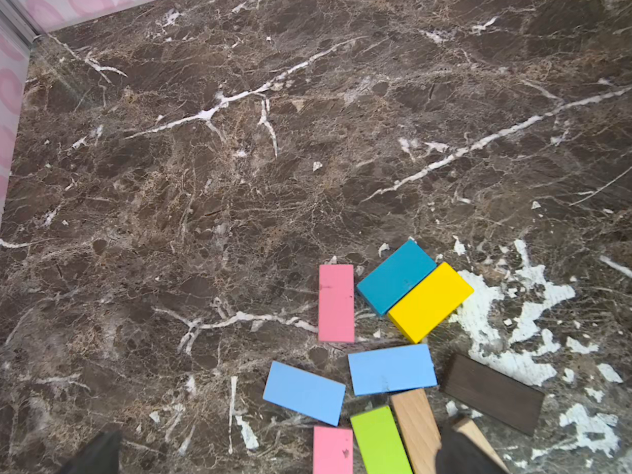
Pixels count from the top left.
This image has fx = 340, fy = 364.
Length of the light blue block seen at (x=398, y=368) (longest side)? In cm, please. Digits only. -> 6.0
distance from the light blue block seen at (x=398, y=368) to the pink block seen at (x=334, y=440)? In cm, please. Digits only. -> 6.9
How far away does the green block seen at (x=374, y=428) sit from the point where this was shot? In cm, please. Digits only. -> 24.7
What's the camera's distance to the light blue block seen at (x=398, y=368)? In cm, please. Digits only. -> 25.6
Find the depth of the pink block seen at (x=334, y=440). In cm, please. Digits only. -> 25.0
